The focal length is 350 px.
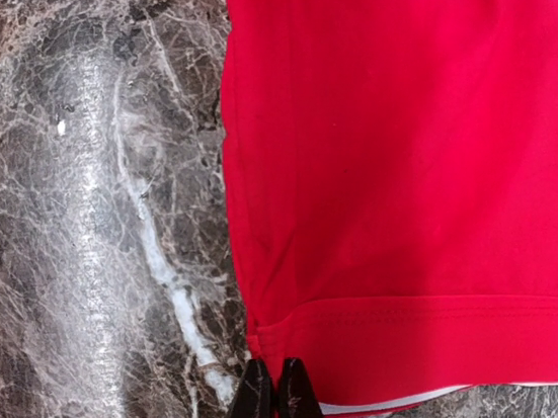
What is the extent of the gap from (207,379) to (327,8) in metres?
0.13

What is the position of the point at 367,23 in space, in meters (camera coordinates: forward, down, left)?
(0.108, -0.065, -0.031)

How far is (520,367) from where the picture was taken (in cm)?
10.5

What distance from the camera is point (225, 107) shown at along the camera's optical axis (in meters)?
0.10

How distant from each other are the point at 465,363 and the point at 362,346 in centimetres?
4.3

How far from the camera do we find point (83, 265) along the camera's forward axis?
0.09m

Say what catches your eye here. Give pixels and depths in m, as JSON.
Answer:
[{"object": "red leg hem", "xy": [411, 340], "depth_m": 0.099}]

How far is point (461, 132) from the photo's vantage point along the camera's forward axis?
0.355 ft

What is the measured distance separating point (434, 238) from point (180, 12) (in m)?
0.11

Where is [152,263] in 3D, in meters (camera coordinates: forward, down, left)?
(0.093, 0.015, 0.036)

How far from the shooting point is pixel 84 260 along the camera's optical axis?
0.291 ft

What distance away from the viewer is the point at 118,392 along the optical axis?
8.6cm

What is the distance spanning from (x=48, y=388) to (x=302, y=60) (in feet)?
0.43

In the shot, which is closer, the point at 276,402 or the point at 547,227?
the point at 276,402

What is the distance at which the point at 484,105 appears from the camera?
0.367 feet

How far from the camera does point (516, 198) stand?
4.35 inches

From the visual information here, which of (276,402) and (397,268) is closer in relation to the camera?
(276,402)
